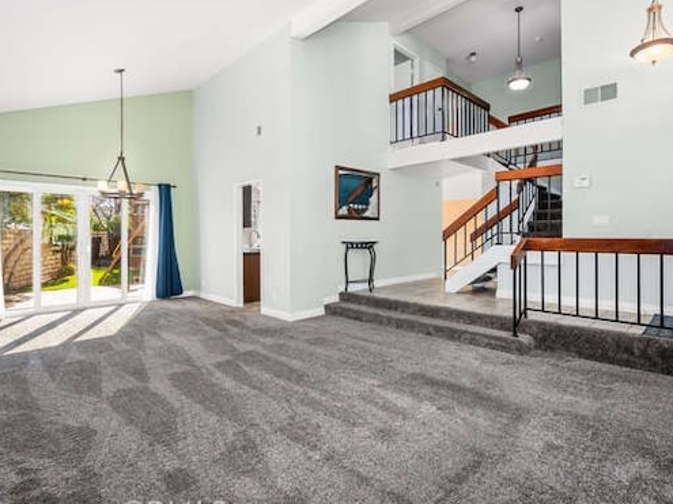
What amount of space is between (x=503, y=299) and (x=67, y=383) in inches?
183

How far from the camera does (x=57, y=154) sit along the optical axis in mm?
6315

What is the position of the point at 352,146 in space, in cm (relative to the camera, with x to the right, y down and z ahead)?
(28, -171, 604)

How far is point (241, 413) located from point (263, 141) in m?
4.19

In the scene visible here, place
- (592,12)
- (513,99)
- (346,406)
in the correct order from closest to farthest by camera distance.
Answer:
(346,406) < (592,12) < (513,99)

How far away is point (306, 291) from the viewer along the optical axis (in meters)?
5.47

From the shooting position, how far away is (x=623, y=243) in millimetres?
3062

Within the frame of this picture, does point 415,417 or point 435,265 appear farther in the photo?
point 435,265

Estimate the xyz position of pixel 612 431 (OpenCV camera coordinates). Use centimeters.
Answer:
(163, 106, 215)

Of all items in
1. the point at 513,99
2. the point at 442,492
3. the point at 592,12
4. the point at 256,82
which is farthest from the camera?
the point at 513,99

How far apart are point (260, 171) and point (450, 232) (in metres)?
3.08

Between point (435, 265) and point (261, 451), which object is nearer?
point (261, 451)

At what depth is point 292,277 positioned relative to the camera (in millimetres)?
5320

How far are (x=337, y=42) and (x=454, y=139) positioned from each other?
237 centimetres

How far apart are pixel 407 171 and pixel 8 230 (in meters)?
6.41

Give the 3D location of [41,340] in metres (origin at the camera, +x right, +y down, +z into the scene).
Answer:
(-3.39, 1.02, 4.67)

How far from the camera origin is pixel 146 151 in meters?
7.16

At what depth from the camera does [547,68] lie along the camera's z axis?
834cm

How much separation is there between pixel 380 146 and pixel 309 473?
18.1ft

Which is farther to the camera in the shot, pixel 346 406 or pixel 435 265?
pixel 435 265

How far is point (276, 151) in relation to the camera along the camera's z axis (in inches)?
215

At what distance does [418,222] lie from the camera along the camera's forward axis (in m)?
7.17

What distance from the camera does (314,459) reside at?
6.66 ft
